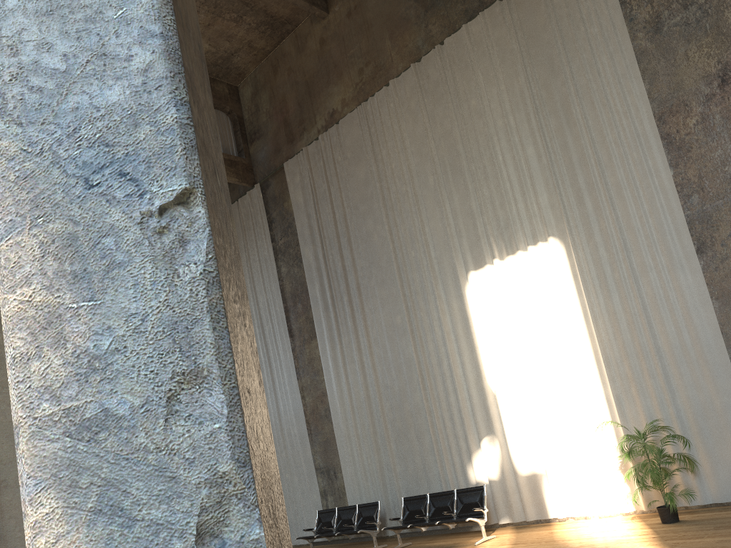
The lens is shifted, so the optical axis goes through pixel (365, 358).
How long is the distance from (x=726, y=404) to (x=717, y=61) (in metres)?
4.63

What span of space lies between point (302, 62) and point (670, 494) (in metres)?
11.8

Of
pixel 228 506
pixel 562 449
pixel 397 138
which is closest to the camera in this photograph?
pixel 228 506

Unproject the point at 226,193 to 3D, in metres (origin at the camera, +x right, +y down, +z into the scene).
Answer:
(-0.27, -0.32, 1.23)

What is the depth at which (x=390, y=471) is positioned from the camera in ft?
41.0

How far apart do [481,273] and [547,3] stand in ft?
14.4

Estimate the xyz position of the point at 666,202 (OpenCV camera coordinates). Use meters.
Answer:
(4.24, -2.20, 8.83)

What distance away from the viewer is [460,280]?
36.8 ft

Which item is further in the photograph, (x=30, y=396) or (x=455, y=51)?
(x=455, y=51)

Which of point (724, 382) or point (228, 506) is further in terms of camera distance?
point (724, 382)

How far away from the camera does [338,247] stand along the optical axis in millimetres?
13317

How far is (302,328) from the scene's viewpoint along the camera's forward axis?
47.5ft

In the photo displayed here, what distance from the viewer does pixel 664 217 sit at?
347 inches

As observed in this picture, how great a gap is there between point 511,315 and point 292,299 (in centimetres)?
597

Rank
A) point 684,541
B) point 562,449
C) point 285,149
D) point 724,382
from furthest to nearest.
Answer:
1. point 285,149
2. point 562,449
3. point 724,382
4. point 684,541

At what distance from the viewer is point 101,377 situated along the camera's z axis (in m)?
0.90

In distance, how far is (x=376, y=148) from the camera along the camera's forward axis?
12533mm

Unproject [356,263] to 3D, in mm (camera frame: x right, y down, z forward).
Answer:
(-186, -1979, 13044)

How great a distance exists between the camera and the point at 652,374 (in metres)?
8.95

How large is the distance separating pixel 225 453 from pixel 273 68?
15950 millimetres

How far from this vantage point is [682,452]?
873 cm

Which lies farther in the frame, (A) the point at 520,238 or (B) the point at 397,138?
(B) the point at 397,138

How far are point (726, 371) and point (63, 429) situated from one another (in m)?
9.12
